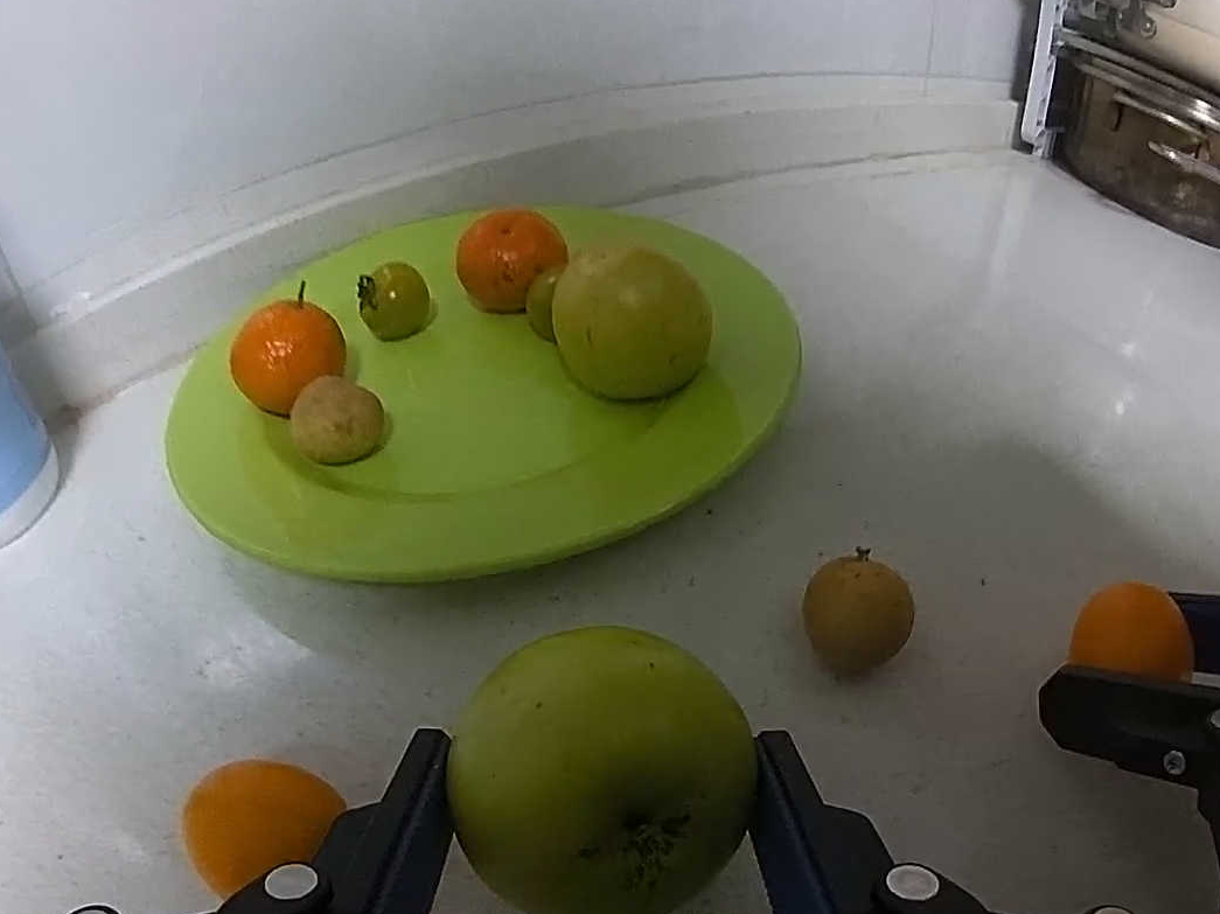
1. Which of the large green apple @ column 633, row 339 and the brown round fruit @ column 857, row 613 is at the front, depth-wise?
brown round fruit
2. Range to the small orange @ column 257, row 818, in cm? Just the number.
11.6
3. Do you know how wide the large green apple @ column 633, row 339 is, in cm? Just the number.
5.0
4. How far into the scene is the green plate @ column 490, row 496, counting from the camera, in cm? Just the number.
19.3
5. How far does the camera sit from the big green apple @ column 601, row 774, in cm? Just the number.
9.3
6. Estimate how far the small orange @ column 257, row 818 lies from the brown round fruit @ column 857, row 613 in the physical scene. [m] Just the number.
0.130
